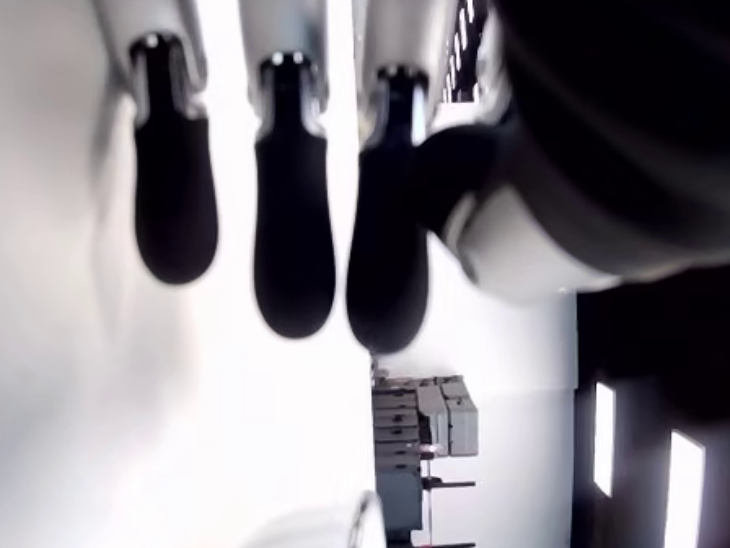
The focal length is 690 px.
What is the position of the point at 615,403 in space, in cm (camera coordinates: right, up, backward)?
(102.2, -52.4, -261.7)

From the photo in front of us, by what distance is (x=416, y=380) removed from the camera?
2.567 meters

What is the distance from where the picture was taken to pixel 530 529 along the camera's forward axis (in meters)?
2.625

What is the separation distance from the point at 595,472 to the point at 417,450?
86.8 cm

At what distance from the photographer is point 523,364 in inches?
101.54

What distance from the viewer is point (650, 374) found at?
2359 mm

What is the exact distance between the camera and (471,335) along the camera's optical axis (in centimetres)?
257.5

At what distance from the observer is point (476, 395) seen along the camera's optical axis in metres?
2.577

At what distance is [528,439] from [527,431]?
36 millimetres

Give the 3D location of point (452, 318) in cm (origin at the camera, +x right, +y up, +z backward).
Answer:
(32.8, -16.8, -257.1)

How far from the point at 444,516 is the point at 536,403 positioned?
603 millimetres

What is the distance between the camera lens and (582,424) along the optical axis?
2551mm

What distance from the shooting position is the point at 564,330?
2.559 meters

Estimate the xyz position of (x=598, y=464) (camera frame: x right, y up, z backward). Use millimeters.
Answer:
(968, -782, -2624)

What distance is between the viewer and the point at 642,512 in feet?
7.436
